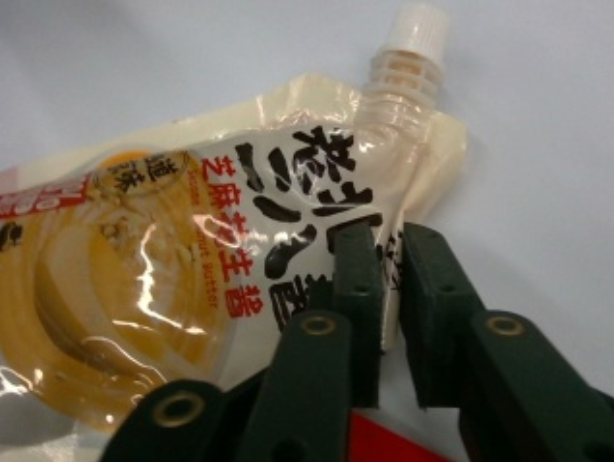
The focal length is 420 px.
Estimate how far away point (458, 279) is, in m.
0.08
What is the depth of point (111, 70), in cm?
14.9
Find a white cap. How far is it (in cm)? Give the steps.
Location: (416, 29)
Endpoints: (395, 23), (447, 39)
Apparent span = sqrt((447 - 395)**2 + (39 - 23)**2) = 54 px
Actual span ~ 1.5 cm
Distance from the camera = focal length * actual span / apparent span = 420 * 1.5 / 54 = 11.7 cm
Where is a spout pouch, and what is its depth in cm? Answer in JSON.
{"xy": [182, 279], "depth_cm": 9.7}
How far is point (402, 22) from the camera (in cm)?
11.1
